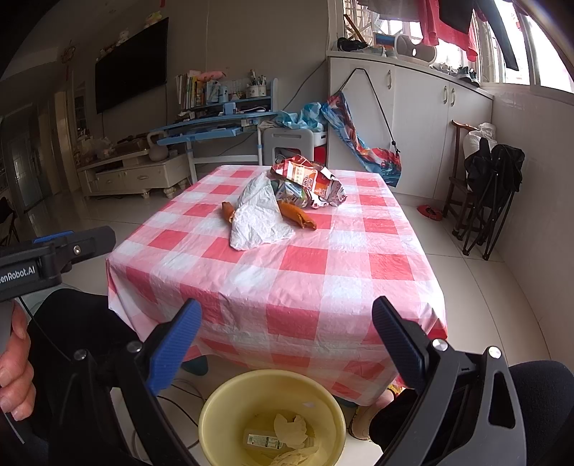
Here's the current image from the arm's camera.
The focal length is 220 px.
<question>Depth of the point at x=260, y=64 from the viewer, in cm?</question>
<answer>about 121.7 cm</answer>
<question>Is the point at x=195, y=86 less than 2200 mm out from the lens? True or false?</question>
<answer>true</answer>
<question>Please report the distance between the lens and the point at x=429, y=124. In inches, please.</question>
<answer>about 40.9 in</answer>
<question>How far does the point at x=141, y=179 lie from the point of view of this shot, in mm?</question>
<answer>about 1500 mm</answer>
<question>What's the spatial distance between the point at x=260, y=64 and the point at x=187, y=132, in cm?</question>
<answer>about 75.1 cm</answer>
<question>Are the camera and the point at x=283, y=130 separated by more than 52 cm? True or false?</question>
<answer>true</answer>
